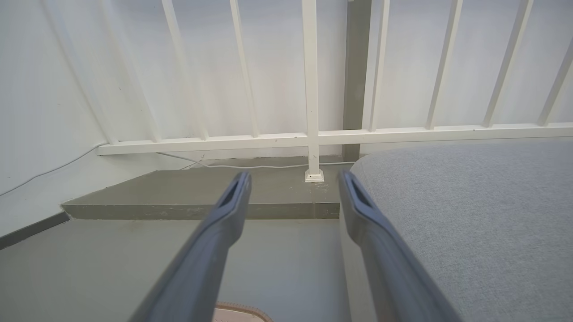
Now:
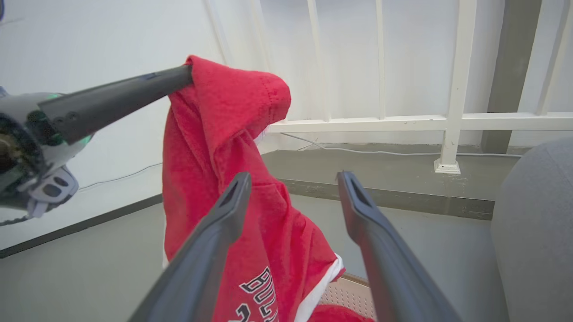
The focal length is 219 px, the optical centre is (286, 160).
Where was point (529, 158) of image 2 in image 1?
[353, 170]
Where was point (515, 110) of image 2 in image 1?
[360, 127]
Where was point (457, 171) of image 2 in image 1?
[322, 179]
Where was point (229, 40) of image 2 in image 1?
[80, 46]
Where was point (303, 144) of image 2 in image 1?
[187, 162]
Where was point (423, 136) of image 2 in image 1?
[297, 149]
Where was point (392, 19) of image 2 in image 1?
[261, 43]
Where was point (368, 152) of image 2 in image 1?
[251, 167]
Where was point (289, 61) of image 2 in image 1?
[163, 73]
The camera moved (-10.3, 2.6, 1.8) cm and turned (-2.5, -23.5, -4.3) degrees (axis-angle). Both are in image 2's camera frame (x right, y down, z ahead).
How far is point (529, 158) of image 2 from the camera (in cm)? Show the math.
Match in image 1: (353, 170)
Lens distortion: too large to triangulate
Depth by eye ≈ 37.3 cm
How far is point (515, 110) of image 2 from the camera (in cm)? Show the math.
Match in image 1: (360, 127)
Lens distortion: too large to triangulate
Depth by eye ≈ 69.7 cm
